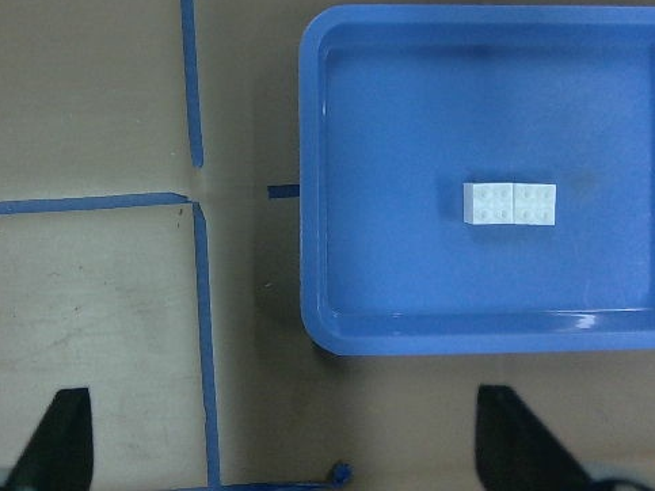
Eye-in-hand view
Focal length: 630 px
How far apart are the jaw tips and the blue tray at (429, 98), in meters?
0.392 m

How far does the block at (488, 202) sit to either side of the jaws, in meters?
0.180 m right

Is the block at (488, 202) still farther away than 0.2 m along the line the tool tip is pointing? Answer yes or no.
yes

